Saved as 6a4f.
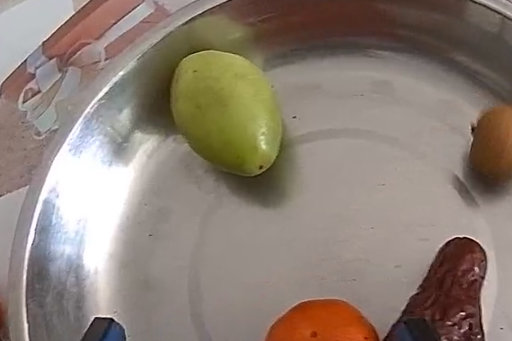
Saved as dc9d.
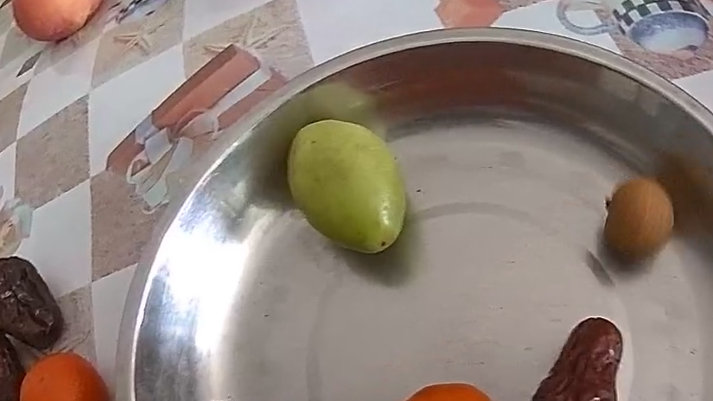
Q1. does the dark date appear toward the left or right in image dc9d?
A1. right

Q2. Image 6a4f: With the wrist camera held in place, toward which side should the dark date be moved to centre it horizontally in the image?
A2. left

